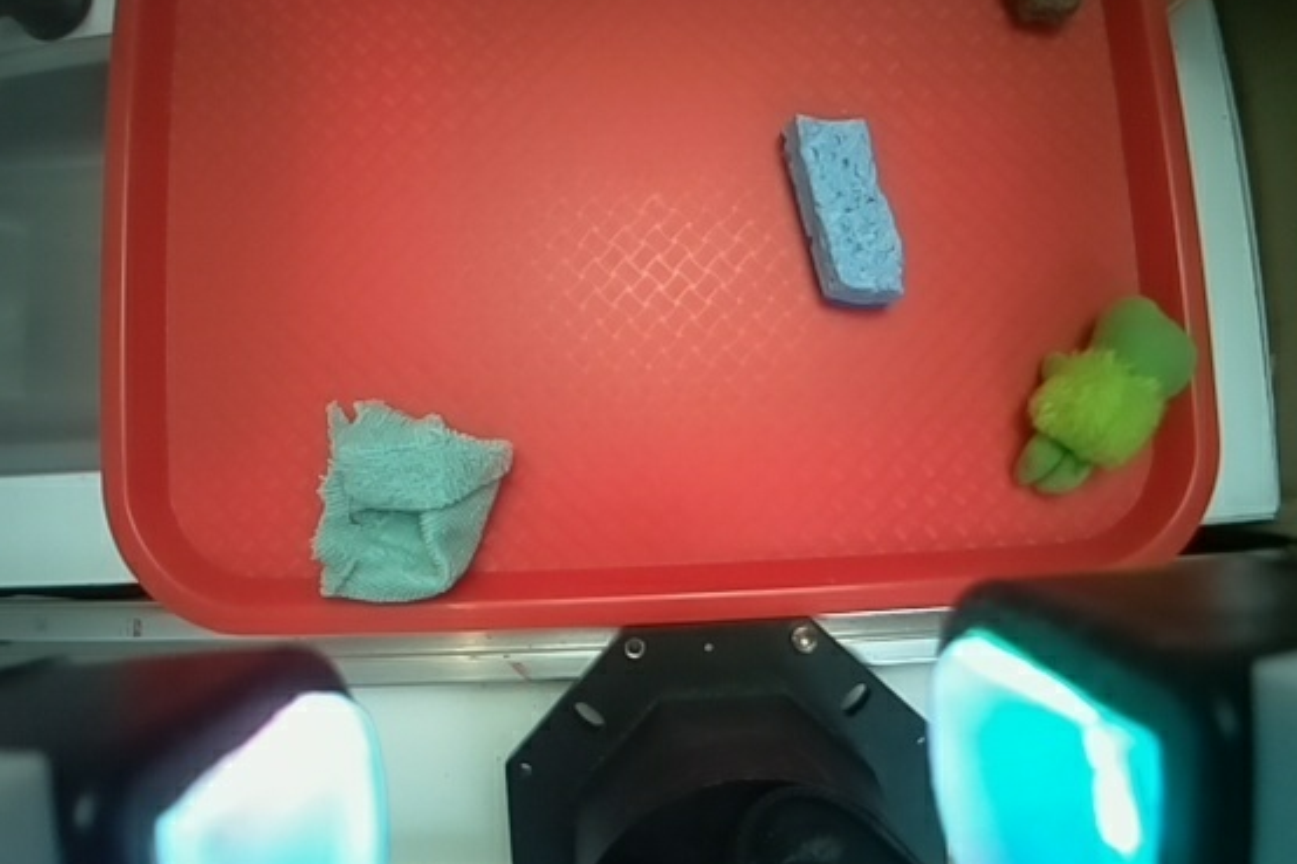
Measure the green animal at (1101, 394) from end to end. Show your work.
Actual span ≈ 7.8 cm
Edge pixels: (1017, 479), (1173, 323)
Span in pixels = √((1173 − 1017)² + (479 − 323)²) = 221 px
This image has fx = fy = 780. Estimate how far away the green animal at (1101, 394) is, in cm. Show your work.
Distance = focal length × actual span / span in pixels = 780 × 7.8 / 221 = 27.5 cm
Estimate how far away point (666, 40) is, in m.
0.296
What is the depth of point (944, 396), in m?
0.290
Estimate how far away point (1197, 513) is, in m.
0.275
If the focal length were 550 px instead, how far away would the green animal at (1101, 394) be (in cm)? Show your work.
Distance = focal length × actual span / span in pixels = 550 × 7.8 / 221 = 19.4 cm
